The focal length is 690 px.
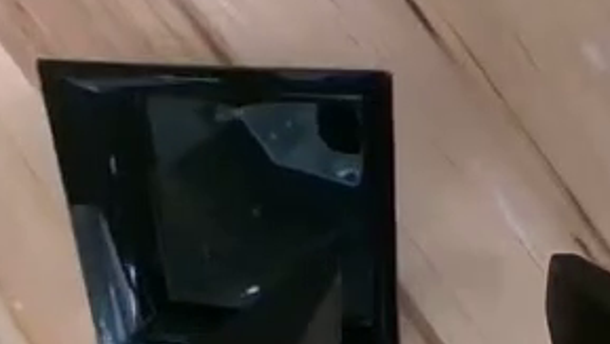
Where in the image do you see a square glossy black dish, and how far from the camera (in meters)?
(226, 214), 0.134 meters

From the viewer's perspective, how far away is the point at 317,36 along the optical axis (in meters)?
0.12

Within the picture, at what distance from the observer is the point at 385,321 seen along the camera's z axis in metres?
0.13

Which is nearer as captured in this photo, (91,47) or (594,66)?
(594,66)

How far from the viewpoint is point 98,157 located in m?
0.14

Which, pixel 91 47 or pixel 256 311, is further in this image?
pixel 91 47

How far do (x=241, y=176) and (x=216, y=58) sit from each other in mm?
22

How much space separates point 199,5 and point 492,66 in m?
0.05

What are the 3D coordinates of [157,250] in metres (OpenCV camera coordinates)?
(-0.029, 0.016, 0.143)

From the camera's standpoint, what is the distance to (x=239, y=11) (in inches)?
4.69

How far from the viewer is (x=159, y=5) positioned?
0.12m

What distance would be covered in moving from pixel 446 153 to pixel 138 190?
2.44 inches

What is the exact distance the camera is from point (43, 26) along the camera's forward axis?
5.36 inches

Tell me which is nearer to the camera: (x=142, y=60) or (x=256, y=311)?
(x=256, y=311)

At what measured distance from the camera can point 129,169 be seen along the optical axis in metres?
0.14

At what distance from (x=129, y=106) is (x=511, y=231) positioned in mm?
74

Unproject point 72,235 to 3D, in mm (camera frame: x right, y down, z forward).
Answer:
(-49, 14, 155)

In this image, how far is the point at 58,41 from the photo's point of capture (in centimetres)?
13.6
